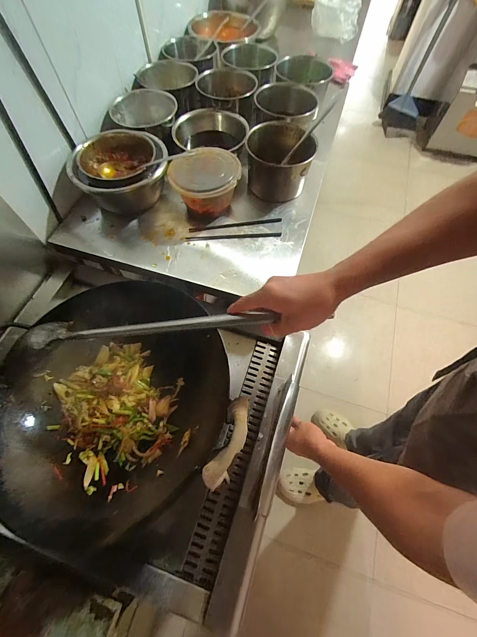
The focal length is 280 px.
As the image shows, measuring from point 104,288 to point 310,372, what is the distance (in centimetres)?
106.2

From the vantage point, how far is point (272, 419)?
1.890 feet

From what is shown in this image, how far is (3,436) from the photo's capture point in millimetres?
489

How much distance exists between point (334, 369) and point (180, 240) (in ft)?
3.354

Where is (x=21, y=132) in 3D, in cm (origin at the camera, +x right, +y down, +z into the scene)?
(-45.2, -38.7, 58.3)

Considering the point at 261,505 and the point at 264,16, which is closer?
the point at 261,505

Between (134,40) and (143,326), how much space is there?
933 millimetres

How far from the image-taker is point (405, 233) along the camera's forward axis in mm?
314

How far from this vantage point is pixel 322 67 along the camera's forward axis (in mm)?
915

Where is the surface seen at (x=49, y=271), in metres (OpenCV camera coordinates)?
(-0.499, -0.124, 0.735)

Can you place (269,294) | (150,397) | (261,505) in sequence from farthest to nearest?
1. (150,397)
2. (261,505)
3. (269,294)

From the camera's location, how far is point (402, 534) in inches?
12.88

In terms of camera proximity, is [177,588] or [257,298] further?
[177,588]

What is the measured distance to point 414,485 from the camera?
1.146 ft

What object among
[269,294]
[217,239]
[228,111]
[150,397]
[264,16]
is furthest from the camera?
[264,16]

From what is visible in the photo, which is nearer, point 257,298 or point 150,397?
point 257,298

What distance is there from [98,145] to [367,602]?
173.6cm

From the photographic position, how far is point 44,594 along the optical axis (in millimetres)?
460

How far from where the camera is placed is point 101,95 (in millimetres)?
849

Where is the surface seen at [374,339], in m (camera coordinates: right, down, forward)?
(0.709, 0.109, 1.454)

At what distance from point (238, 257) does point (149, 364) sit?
0.322 meters

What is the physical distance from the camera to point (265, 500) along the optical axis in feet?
1.679

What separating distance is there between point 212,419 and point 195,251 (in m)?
0.400
